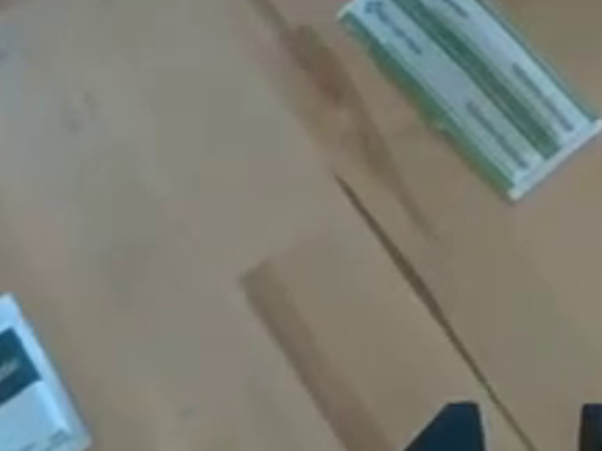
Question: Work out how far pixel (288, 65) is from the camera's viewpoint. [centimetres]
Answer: 30.8

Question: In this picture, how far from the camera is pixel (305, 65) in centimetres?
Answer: 30.7

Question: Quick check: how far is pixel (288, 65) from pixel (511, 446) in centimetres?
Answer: 14.4

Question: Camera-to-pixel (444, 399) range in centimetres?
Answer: 26.1

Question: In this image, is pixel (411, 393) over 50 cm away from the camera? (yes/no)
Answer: no

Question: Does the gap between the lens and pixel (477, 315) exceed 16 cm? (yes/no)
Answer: yes

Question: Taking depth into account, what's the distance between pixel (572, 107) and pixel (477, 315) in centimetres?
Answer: 7.6

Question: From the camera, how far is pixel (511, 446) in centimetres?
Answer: 25.3

